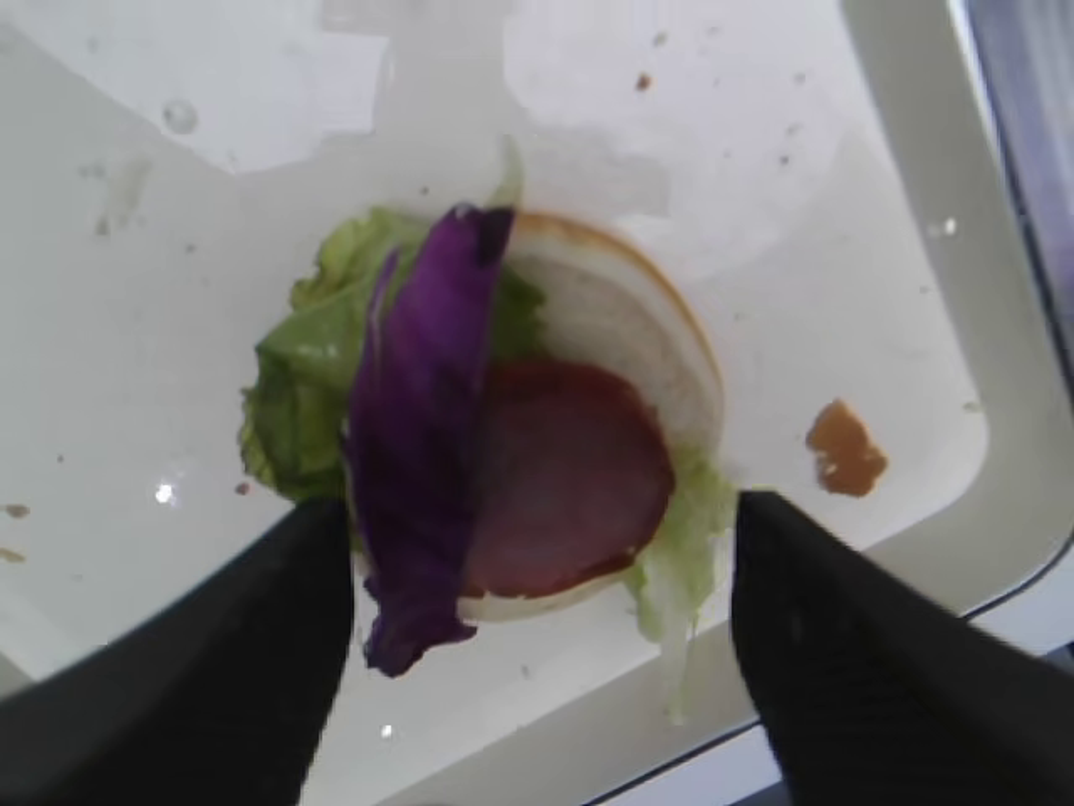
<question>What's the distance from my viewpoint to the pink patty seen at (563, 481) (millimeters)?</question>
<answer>Somewhere near 153 millimeters.</answer>
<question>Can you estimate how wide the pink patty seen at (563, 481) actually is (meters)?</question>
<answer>Somewhere near 0.038 meters.</answer>
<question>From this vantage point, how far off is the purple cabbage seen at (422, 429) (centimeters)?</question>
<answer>Maybe 13.8 centimeters.</answer>
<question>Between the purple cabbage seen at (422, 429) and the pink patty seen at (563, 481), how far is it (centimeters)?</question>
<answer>They're about 3.1 centimeters apart.</answer>
